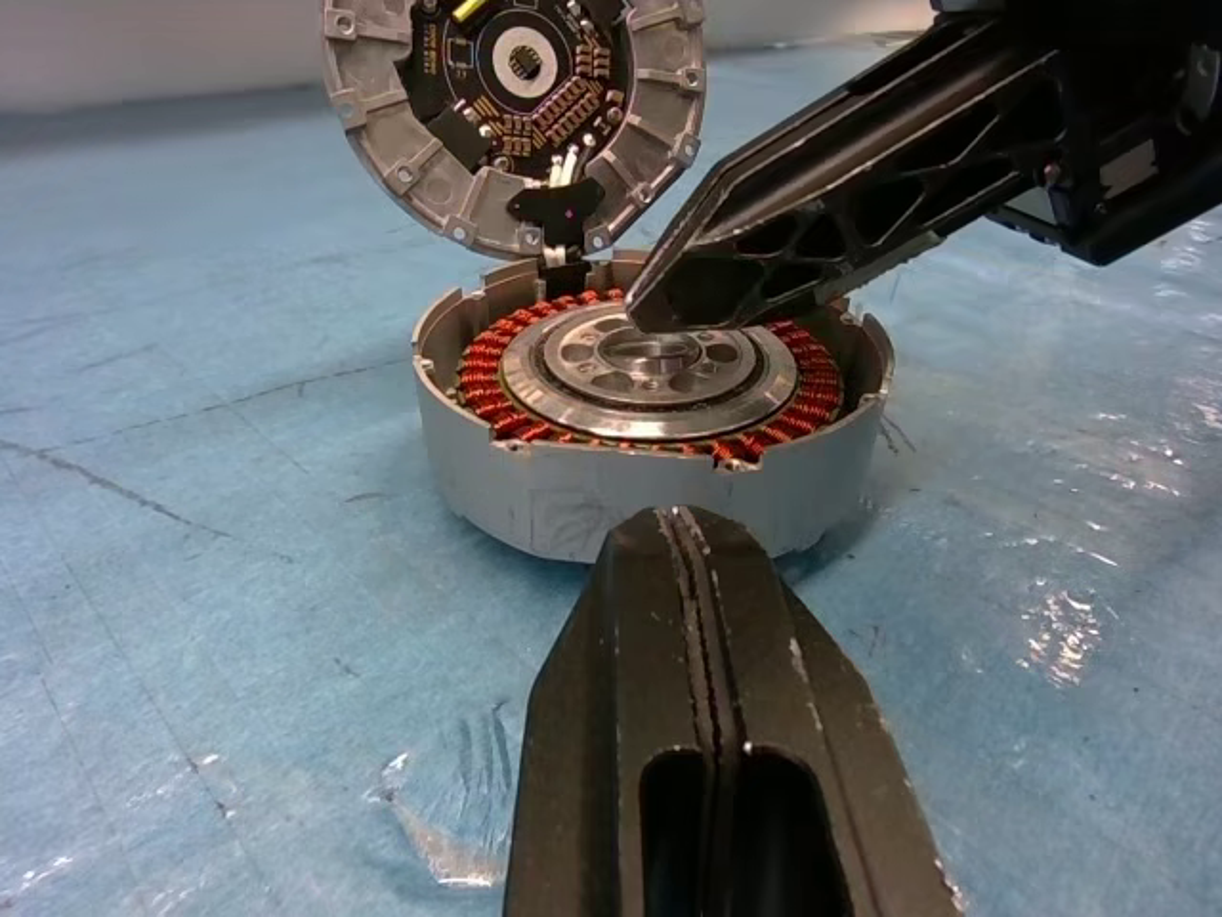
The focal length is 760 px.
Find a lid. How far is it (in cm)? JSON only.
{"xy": [524, 125], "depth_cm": 17.8}
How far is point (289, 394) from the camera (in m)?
0.194
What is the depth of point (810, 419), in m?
0.133
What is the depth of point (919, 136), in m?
0.112
